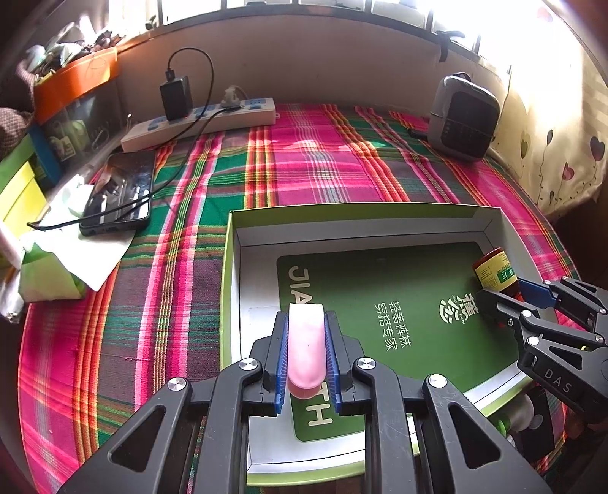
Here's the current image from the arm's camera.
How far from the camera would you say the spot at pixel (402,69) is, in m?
0.335 meters
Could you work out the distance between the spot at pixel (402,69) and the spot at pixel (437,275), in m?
0.454 meters
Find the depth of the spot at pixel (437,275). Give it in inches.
6.2 inches
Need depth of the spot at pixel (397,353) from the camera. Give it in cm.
12.4 centimeters
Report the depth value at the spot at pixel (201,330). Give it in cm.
12.9 centimeters
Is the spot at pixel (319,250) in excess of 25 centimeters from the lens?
No
